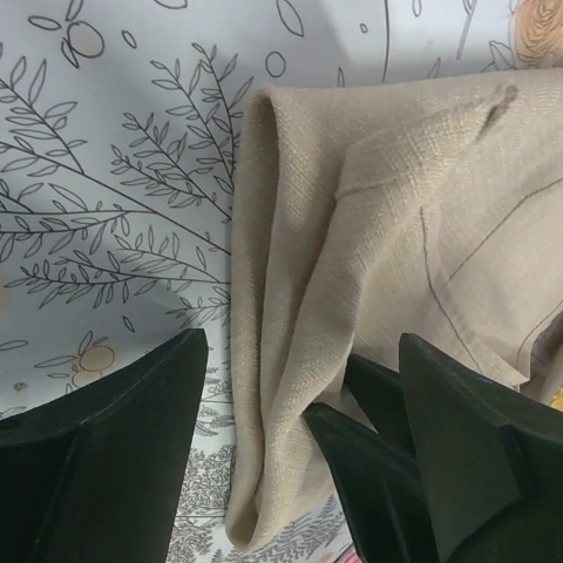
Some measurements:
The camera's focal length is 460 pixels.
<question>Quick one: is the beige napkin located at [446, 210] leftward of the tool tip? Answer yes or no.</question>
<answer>no</answer>
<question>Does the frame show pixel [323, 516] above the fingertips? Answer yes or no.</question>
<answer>no</answer>
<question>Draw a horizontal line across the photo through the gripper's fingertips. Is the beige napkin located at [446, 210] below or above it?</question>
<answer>above</answer>
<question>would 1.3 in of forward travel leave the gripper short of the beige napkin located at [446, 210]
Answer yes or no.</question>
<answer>yes</answer>
